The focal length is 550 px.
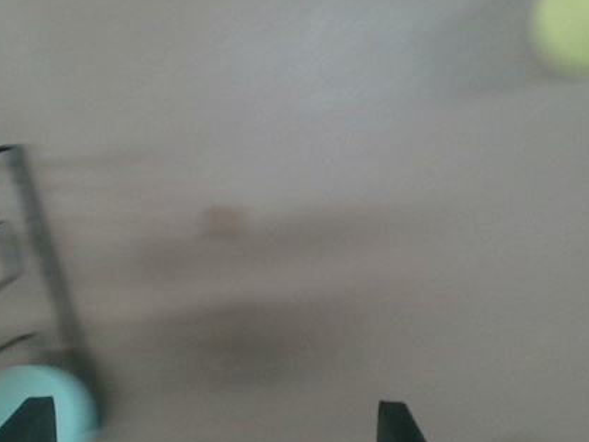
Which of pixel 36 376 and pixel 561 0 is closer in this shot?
pixel 561 0

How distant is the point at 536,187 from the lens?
15.33 inches

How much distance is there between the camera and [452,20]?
0.373 meters

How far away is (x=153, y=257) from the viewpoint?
40.0cm

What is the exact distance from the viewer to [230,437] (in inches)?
16.56

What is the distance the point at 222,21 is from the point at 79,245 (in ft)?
0.632

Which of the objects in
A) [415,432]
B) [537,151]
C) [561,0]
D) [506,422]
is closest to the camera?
[415,432]

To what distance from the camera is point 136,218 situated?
1.296ft

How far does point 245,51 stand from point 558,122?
22.0 cm

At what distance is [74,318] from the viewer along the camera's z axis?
40.7 centimetres

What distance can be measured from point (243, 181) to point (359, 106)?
0.096 m

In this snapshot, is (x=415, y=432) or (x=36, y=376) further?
(x=36, y=376)

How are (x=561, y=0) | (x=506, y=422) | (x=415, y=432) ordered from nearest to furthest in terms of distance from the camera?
(x=415, y=432)
(x=561, y=0)
(x=506, y=422)

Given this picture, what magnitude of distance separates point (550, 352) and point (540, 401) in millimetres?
38

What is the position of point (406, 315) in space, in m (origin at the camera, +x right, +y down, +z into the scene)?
(0.080, 0.069, 0.404)

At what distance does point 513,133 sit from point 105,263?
30.6 centimetres

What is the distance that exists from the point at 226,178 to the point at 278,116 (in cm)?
5.8

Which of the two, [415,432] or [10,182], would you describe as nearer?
[415,432]

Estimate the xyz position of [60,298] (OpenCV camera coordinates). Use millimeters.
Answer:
(-179, 59, 405)

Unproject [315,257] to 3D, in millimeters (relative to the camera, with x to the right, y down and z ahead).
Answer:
(15, 26, 399)

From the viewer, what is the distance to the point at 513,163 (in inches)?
15.24

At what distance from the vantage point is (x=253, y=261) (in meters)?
0.399

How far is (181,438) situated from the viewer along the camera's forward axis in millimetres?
421
